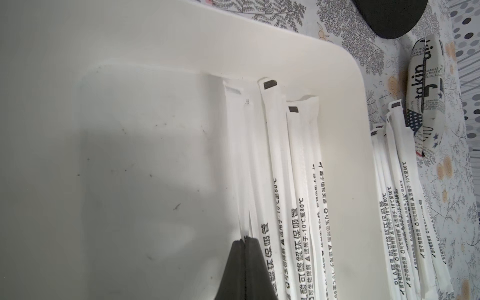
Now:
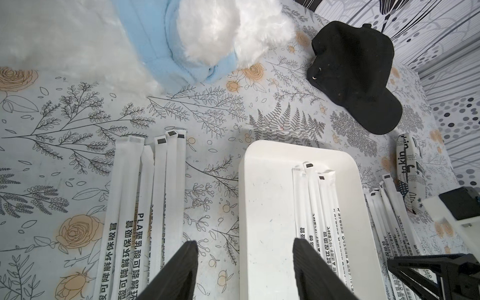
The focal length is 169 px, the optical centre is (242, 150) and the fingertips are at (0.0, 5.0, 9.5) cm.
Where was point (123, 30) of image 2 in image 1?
out of view
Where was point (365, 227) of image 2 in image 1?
[365, 184]
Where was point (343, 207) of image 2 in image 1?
[328, 157]
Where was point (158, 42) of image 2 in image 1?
out of view
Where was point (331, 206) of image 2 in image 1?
[308, 160]
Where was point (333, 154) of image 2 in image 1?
[320, 50]
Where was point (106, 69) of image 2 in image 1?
out of view
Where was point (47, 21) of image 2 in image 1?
out of view
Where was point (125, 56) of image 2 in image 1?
out of view
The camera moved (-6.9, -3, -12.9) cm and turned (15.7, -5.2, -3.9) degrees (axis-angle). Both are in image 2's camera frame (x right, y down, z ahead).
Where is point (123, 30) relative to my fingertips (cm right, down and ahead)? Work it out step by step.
Same point in image 1: out of view, so can't triangulate
Depth by eye ≈ 13.3 cm
Right of the camera ≈ -9.4 cm
Down from the camera ≈ -8.9 cm
Offset = (right, down, depth) - fingertips = (-9.4, -8.9, 13.3) - (0.0, 5.0, 9.5) = (-9.4, -13.9, 3.8) cm
Would closing now pinch that exact spot? no
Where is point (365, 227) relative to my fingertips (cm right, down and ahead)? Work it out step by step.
Same point in image 1: (365, 184)
Lens distortion: small
With the camera's turn undone = (365, 184) rotated by (-15.7, 5.2, 3.9) degrees = (402, 253)
Disparity in x = 402 - 365 = 37 px
Pixels from centre = 402 - 242 = 160 px
Depth = (focal length × move right - pixels from centre × move ahead) / disparity = (169 × (-6.9) - 160 × (-12.9)) / 37 = (-1166.1 - (-2064)) / 37 = 897.9 / 37 = 24.3 cm
Right of the camera ≈ 17.6 cm
Down from the camera ≈ 10.3 cm
Offset = (right, down, depth) - fingertips = (17.6, 10.3, 24.3) - (0.0, 5.0, 9.5) = (17.6, 5.3, 14.8) cm
Would closing now pinch that exact spot? no
